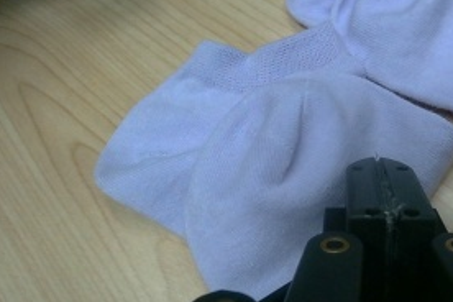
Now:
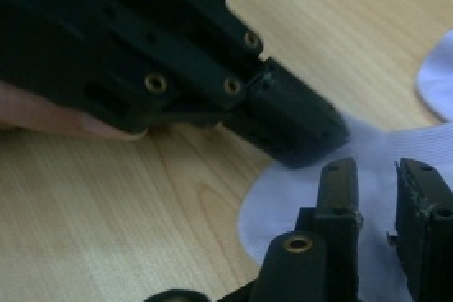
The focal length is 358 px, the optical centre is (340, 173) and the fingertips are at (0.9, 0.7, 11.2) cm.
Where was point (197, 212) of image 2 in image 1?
[71, 168]
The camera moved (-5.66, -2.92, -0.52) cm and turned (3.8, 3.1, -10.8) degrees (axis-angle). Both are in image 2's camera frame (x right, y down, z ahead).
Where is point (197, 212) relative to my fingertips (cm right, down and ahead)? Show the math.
Match in image 1: (71, 168)
Lens distortion: small
Without the rotation = (71, 168) rotated by (-3.8, -3.1, 10.8) degrees = (44, 138)
Parallax in x = 44 - 197 = -153 px
Pixels from centre = 44 - 340 = -296 px
Depth = (focal length * move right - pixels from centre * move ahead) / parallax = (358 * (-5.66) - (-296) * (-0.52)) / (-153) = (-2026.28 - 153.92) / (-153) = -2180.2 / (-153) = 14.2 cm
Right of the camera = (x - centre x) * depth / focal length = (197 - 340) * 14.2 / 358 = -5.7 cm
Down from the camera = (y - centre y) * depth / focal length = (212 - 173) * 14.2 / 358 = 1.5 cm
From the fingertips = (right, down, depth) - fingertips = (-5.7, 1.5, 14.2) - (0.9, 0.7, 11.2) = (-6.6, 0.8, 3.0) cm
Between the fingers? no
